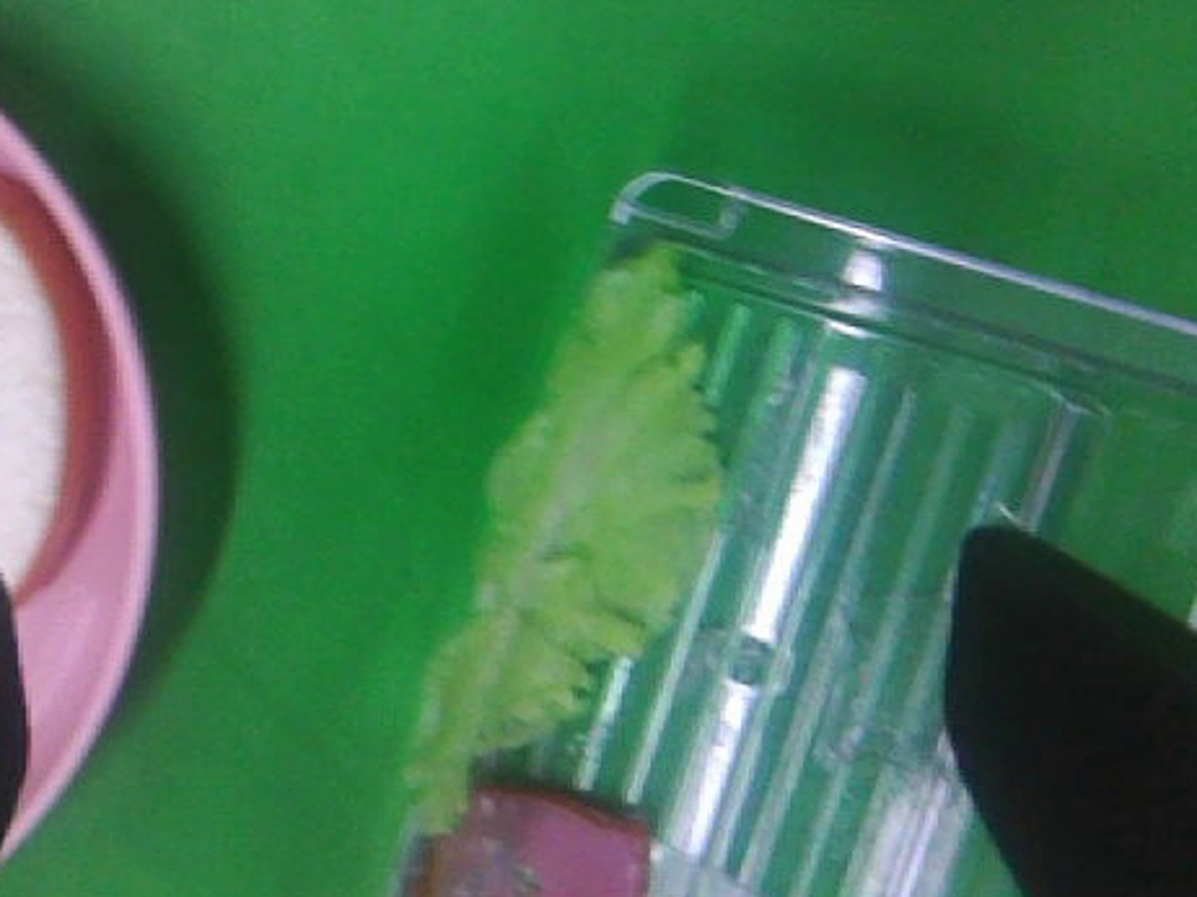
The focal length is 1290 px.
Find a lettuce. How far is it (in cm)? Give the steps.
Location: (602, 493)
Endpoints: (519, 746), (678, 269)
Apparent span = sqrt((678 - 519)^2 + (746 - 269)^2) = 503 px
Actual span: about 10.7 cm
Depth = focal length * actual span / apparent span = 1290 * 10.7 / 503 = 27.4 cm
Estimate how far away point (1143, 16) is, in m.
0.28
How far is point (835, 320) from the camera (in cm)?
28.7
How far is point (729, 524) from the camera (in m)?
0.29
